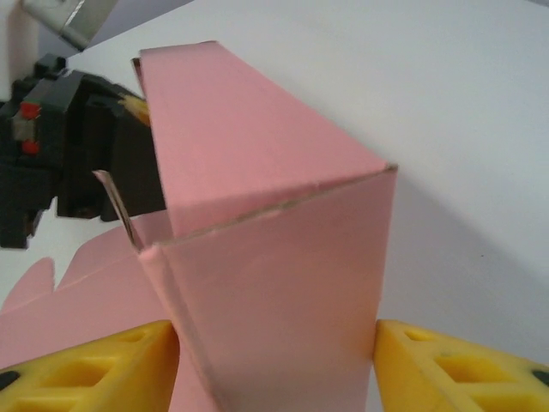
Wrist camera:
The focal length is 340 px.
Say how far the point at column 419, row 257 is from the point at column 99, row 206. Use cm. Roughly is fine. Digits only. 22
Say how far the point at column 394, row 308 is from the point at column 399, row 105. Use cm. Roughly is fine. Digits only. 21
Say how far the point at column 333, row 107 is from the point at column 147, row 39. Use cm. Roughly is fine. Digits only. 33
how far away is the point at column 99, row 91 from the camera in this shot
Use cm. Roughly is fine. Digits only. 17
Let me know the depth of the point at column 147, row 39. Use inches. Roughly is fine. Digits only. 20
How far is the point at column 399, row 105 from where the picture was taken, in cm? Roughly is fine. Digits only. 34
